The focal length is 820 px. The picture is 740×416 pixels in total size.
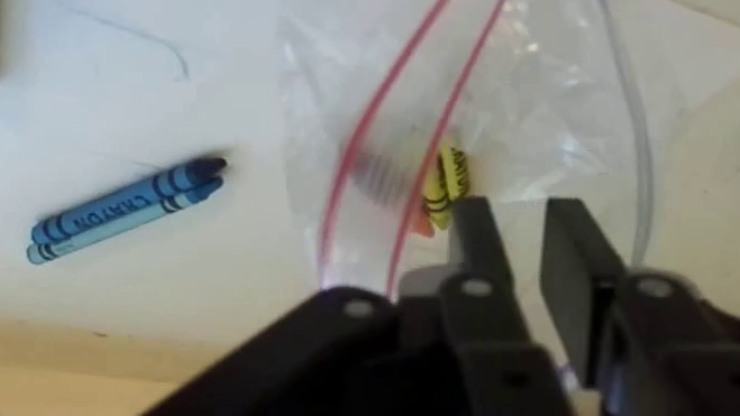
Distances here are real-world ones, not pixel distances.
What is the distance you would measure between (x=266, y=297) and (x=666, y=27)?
0.683 ft

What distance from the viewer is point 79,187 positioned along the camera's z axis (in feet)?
0.89

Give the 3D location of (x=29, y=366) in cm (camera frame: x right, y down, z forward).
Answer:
(-17.1, 7.9, 41.8)

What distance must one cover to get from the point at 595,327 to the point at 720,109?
135mm

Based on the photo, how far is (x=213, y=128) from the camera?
0.800ft

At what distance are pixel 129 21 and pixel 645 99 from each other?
0.14 metres

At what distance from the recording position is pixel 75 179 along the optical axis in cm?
26.7

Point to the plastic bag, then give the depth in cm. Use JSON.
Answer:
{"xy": [544, 95], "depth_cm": 23.5}

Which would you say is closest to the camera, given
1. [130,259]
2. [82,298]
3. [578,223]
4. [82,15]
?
[578,223]

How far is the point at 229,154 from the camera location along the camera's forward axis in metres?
0.26

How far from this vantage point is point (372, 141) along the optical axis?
0.25 meters

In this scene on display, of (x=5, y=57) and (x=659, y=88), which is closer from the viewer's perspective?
(x=5, y=57)

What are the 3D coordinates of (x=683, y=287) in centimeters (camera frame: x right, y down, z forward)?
(4.9, 1.2, 13.0)

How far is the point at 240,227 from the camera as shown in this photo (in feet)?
0.99

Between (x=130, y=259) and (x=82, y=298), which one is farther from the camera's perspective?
(x=82, y=298)

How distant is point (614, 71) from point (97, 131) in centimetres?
15.0

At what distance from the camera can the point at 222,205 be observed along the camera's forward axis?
11.21 inches

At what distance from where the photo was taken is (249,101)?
0.23m
